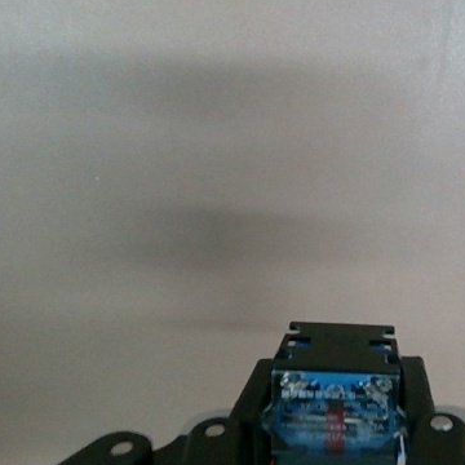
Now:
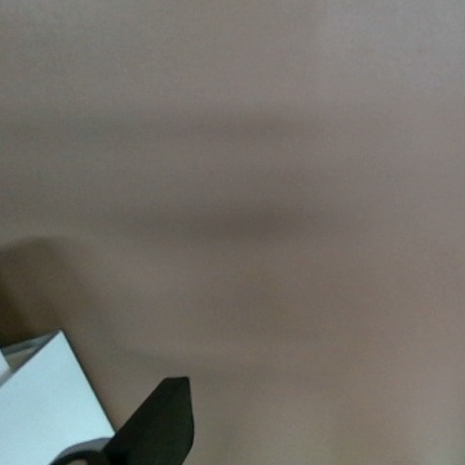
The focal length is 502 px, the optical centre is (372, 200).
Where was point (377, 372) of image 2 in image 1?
out of view
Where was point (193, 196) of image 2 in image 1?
[184, 376]
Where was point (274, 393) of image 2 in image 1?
out of view
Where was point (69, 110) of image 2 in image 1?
out of view
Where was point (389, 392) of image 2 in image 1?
out of view
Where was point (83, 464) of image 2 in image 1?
on the gripper
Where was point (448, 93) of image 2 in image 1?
out of view
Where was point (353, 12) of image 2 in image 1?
out of view
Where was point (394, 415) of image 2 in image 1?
out of view
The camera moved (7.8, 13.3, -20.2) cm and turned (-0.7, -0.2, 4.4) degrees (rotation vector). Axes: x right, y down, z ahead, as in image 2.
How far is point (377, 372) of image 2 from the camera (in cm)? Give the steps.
Same point in image 1: out of view, so can't triangulate
Estimated depth ≈ 61.8 cm
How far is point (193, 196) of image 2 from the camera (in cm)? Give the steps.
Same point in image 1: (184, 376)
Lens distortion: small
Without the rotation = (184, 376) rotated by (0.7, 0.2, -4.4) degrees = (201, 383)
Shift in y = 383 − 196 = 187 px
Pixels from centre = 383 − 200 = 183 px
Depth = (focal length × move down − pixels from centre × move ahead) ÷ shift = (502 × 13.3 − 183 × (-20.2)) ÷ 187 = (6676.6 − (-3696.6)) ÷ 187 = 10373.2 ÷ 187 = 55.5 cm
